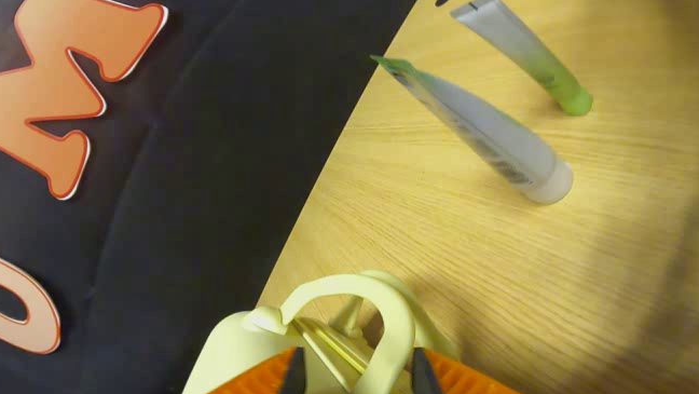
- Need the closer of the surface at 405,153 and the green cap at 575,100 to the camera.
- the green cap at 575,100
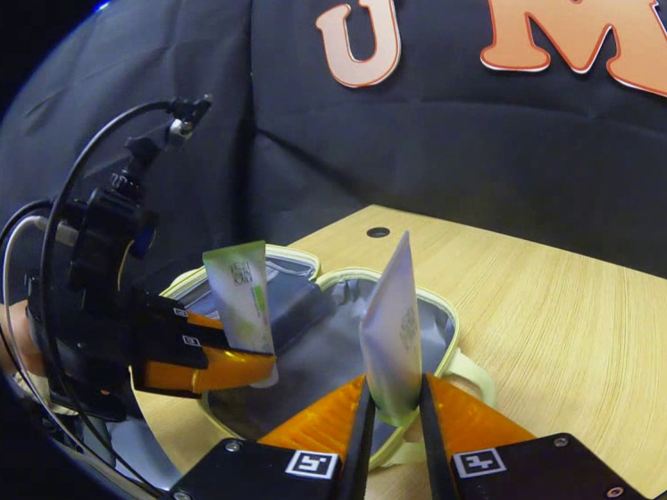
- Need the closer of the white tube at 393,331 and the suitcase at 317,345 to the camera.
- the white tube
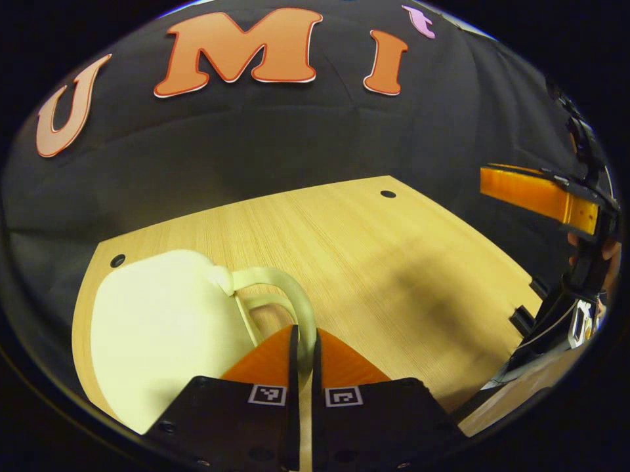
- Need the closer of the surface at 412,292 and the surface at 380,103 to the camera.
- the surface at 412,292
